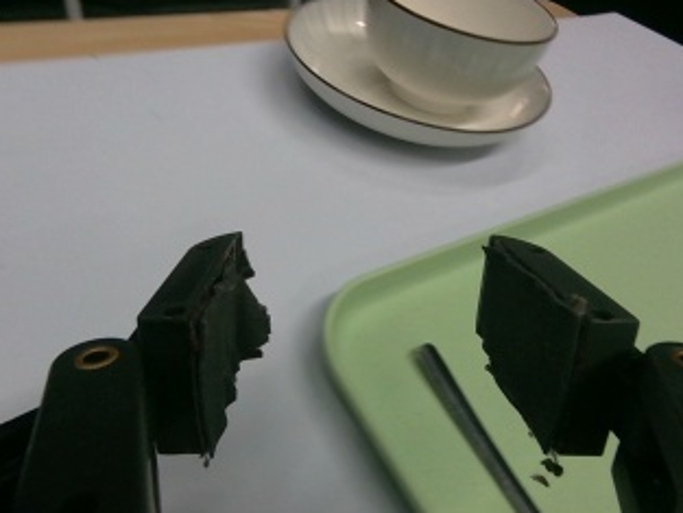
nearest pick (point (92, 402), point (640, 311)) = Point (92, 402).
3D distance between point (596, 79) and point (84, 210) = 0.44m.
distance from camera to point (629, 90) = 0.44m.
